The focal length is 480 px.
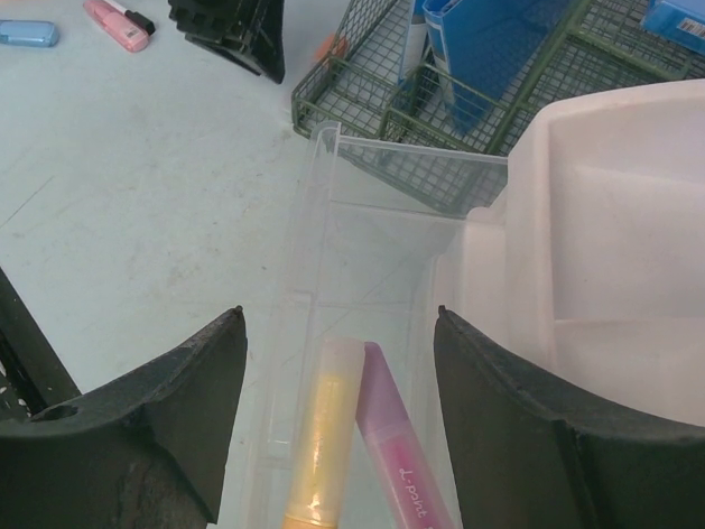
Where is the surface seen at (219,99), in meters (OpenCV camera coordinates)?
(-0.133, -0.164, 0.476)

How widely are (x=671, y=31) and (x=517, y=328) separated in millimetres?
186

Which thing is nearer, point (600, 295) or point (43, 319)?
point (600, 295)

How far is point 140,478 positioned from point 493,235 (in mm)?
250

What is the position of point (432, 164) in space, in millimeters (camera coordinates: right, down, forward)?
(40, -51, 246)

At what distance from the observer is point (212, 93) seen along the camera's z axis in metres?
0.477

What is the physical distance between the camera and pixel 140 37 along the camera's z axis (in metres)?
0.481

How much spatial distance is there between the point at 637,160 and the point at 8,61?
55.1 centimetres

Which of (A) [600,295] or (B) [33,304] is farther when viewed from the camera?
(B) [33,304]

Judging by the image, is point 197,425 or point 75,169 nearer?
point 197,425

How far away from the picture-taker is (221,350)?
115mm

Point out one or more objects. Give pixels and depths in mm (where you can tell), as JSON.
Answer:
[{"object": "yellow-orange highlighter", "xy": [325, 444], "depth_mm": 202}, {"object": "pink highlighter", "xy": [397, 444], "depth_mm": 216}, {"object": "clear drawer", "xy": [360, 252]}]

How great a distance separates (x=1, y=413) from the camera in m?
0.341

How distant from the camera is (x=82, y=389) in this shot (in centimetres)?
35.6

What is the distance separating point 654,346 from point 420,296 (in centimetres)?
24.9

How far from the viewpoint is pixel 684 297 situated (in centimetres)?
20.8

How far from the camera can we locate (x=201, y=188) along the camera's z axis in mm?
434

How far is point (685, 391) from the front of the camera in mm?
159
